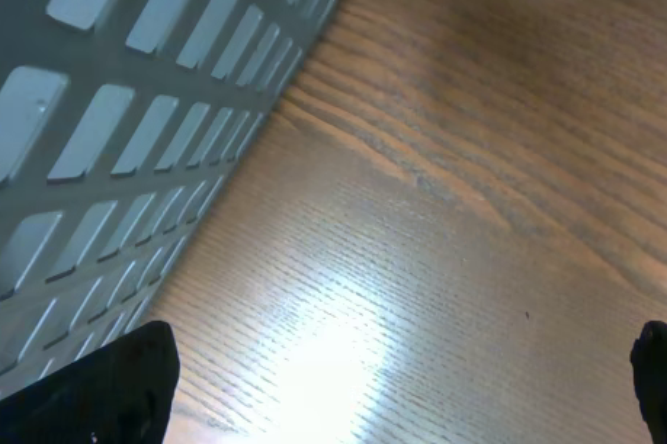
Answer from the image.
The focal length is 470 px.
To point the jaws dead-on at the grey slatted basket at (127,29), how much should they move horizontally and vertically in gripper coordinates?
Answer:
Go 6.7 centimetres to the left and 5.6 centimetres up.
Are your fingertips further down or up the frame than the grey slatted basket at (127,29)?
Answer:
In the frame, the fingertips appear further down.
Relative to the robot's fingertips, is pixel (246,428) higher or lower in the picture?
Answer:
Pixel (246,428) is lower in the picture.
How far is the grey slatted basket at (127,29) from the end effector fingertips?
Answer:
It's 10.0 centimetres.
